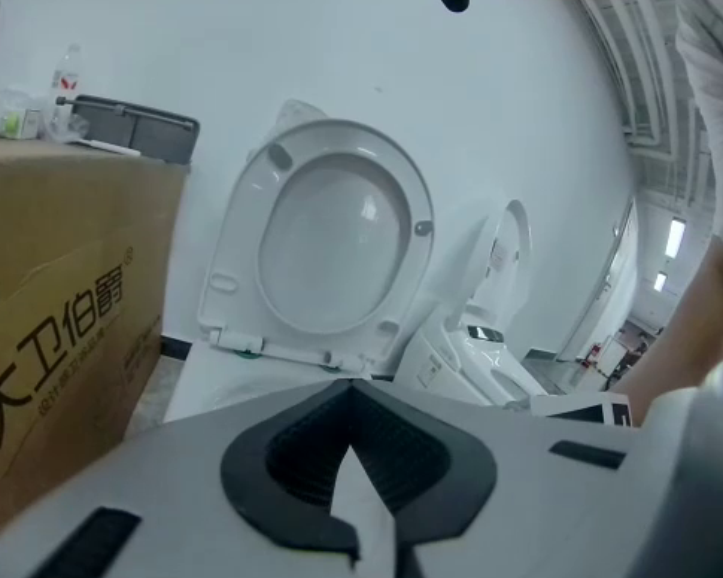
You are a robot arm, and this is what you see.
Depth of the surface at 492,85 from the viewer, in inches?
23.0 inches

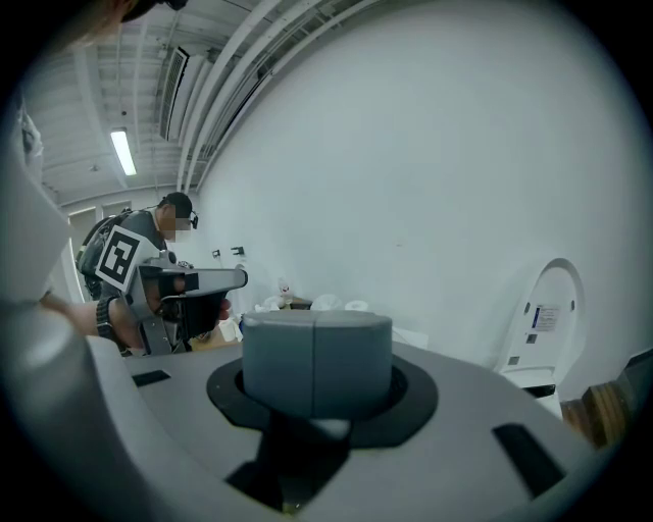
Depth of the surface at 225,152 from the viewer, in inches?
60.6 inches

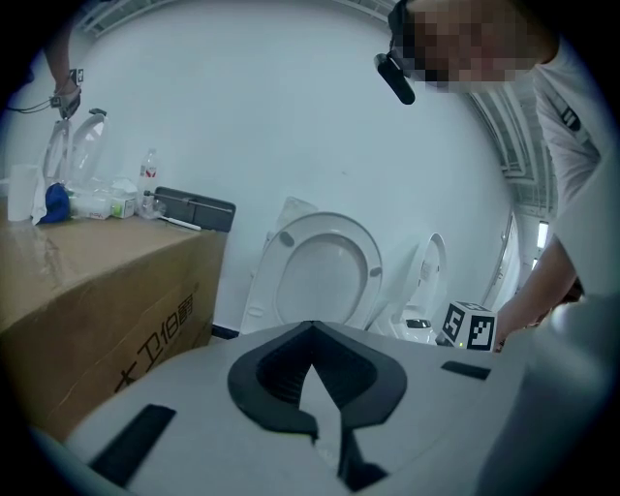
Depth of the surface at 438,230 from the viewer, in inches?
30.7 inches

